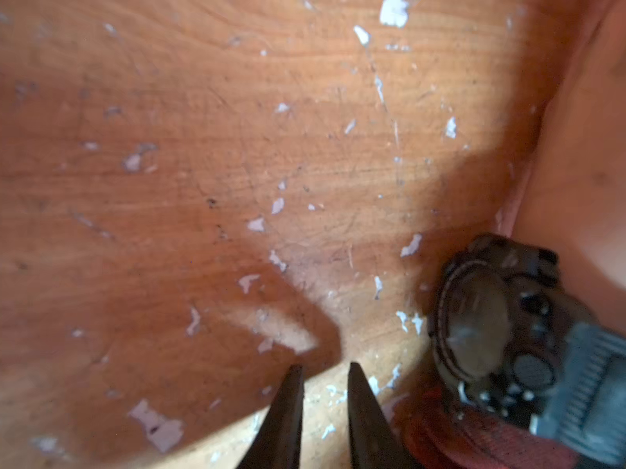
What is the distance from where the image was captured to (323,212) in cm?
8.5

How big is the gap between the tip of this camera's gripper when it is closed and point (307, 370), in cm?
0.5

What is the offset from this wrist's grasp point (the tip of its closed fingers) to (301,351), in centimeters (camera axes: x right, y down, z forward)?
(-0.7, -0.9, -0.1)

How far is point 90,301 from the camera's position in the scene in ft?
0.221

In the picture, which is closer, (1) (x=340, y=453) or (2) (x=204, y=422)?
(2) (x=204, y=422)

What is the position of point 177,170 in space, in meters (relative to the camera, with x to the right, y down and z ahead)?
(-0.034, -0.015, 0.067)

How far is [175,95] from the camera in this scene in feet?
0.208

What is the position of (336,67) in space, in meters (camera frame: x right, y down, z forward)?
(0.007, -0.046, 0.076)

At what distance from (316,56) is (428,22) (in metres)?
0.042

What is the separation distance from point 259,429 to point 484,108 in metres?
0.128

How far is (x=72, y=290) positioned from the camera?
0.214 feet

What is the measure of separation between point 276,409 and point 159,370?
3.5cm

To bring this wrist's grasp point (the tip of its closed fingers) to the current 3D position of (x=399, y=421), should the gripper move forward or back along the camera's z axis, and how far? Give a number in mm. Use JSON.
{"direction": "forward", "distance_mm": 30}

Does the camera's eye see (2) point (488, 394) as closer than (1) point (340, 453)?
Yes

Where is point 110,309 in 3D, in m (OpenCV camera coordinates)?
(-0.052, 0.018, 0.069)

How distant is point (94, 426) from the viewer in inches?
2.94

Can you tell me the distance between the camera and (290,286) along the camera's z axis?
0.087 m

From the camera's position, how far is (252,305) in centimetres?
8.4

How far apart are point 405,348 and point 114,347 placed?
0.344ft

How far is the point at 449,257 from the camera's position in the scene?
4.45 inches

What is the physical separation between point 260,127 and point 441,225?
0.080 m

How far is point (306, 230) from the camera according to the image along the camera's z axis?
8.5 cm

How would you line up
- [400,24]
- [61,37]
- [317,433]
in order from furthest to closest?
[317,433] > [400,24] > [61,37]

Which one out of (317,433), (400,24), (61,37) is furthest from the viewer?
(317,433)

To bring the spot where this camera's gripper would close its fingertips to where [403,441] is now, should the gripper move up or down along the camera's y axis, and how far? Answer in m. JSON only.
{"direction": "down", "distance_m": 0.044}
